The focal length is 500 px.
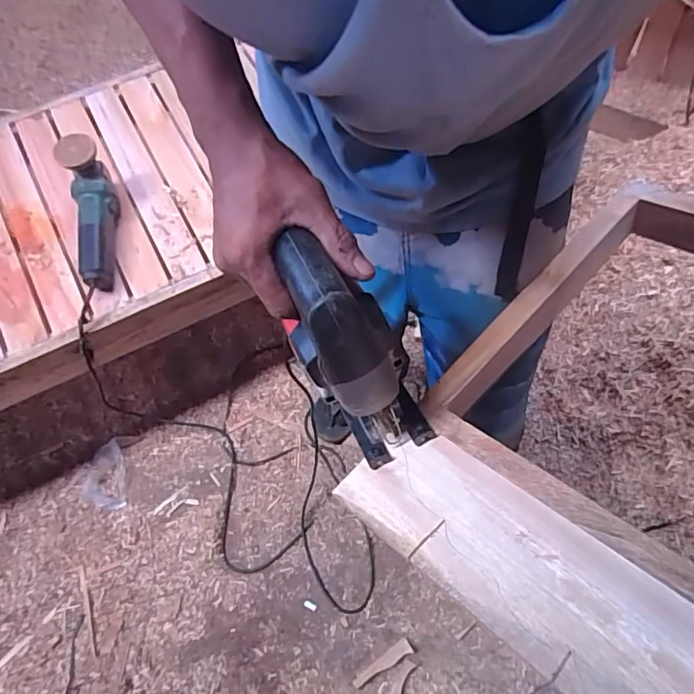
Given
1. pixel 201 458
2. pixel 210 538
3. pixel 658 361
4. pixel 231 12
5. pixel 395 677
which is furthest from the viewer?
pixel 201 458

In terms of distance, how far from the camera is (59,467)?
123.7 centimetres

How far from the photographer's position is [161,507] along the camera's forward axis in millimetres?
1159

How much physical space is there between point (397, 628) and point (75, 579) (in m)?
0.70

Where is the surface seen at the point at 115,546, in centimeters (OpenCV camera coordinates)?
(-51.3, 45.3, 111.5)

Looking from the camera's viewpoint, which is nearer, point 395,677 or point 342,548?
point 395,677

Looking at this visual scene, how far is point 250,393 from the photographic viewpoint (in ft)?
4.19

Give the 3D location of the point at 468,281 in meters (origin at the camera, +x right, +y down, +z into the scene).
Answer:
(0.131, -0.066, 0.542)

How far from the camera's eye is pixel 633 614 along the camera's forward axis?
30.5 cm

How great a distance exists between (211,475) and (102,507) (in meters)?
0.25

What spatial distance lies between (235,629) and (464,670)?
471mm

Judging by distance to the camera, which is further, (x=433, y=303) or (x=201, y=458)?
(x=201, y=458)

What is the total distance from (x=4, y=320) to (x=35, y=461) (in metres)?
0.44

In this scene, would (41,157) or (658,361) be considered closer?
(658,361)

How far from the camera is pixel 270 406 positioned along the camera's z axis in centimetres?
125.6

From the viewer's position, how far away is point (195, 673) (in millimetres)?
947

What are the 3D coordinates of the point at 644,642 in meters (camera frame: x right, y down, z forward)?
(0.196, 0.194, 0.294)

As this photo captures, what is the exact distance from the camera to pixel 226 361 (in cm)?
133.9

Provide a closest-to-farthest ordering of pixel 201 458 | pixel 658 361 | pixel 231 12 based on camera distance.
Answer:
pixel 231 12, pixel 658 361, pixel 201 458

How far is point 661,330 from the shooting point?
984 mm

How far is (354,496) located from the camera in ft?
1.41

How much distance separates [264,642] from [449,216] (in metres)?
0.90

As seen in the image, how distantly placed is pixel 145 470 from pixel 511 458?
3.386 feet
